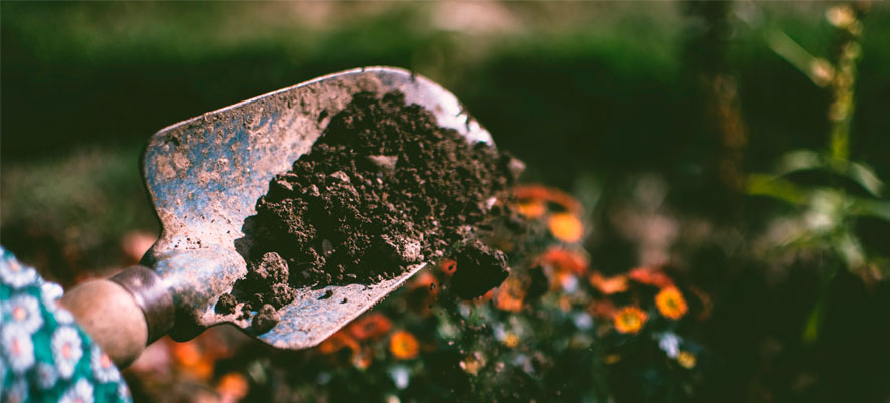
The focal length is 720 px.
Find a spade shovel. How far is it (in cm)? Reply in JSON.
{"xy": [218, 209], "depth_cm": 37.1}
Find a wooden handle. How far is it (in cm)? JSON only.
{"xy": [123, 312], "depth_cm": 29.3}
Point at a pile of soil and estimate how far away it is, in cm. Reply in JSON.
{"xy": [373, 204], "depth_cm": 38.1}
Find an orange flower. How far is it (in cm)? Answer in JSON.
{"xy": [546, 196], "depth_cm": 47.9}
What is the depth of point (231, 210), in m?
0.376
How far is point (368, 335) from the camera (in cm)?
42.5
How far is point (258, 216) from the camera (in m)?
0.378
